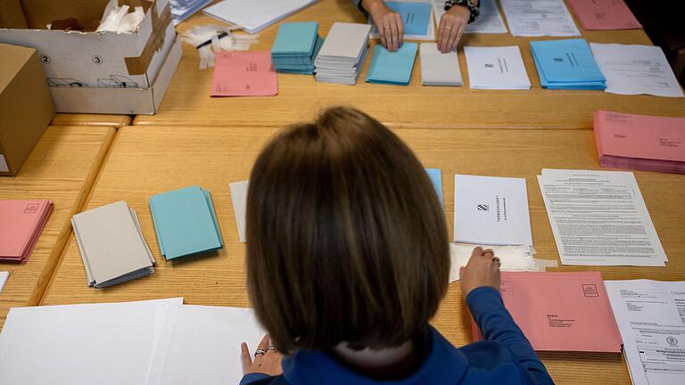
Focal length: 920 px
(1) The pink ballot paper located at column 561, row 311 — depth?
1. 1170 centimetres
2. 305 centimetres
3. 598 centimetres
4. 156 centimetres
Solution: 4
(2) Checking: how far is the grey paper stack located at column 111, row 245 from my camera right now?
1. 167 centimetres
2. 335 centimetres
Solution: 1
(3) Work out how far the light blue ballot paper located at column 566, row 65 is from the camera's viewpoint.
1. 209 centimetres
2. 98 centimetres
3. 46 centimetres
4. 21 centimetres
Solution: 1
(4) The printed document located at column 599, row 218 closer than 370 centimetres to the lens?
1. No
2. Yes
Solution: 2
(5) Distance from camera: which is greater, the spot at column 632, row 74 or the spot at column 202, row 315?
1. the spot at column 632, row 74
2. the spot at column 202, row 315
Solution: 1
